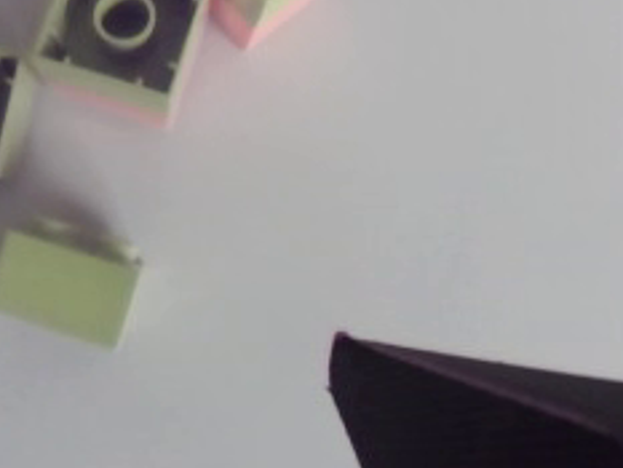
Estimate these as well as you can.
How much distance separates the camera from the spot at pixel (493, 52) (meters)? Approximately 0.183m.
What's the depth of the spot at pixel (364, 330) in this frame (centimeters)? Approximately 17.3cm.
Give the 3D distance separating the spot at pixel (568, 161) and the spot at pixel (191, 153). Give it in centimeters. Approximately 12.3cm.
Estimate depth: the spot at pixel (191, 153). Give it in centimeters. Approximately 16.1cm.
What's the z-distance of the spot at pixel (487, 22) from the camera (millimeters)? Approximately 183mm.
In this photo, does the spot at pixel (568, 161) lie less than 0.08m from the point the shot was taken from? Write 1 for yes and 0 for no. 0
